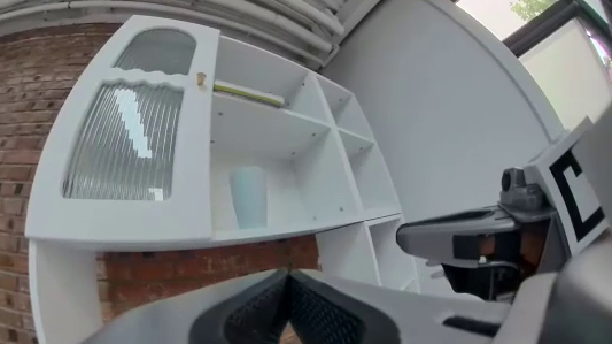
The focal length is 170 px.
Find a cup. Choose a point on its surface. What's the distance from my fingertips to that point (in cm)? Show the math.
Where the fingertips would meet: at (301, 267), depth ≈ 11.0 cm
Cup: at (248, 198), depth ≈ 32.5 cm
Ahead = object depth - fingertip depth = 32.5 - 11.0 = 21.5 cm
Right of the fingertips ≈ -8.7 cm
Down from the fingertips ≈ -3.3 cm
Straight-line distance = sqrt(ahead^2 + right^2 + down^2) = sqrt(21.5^2 + (-8.7)^2 + (-3.3)^2) = 23.4 cm
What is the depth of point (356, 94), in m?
1.169
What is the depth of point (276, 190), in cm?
64.0
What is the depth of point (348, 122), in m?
0.842
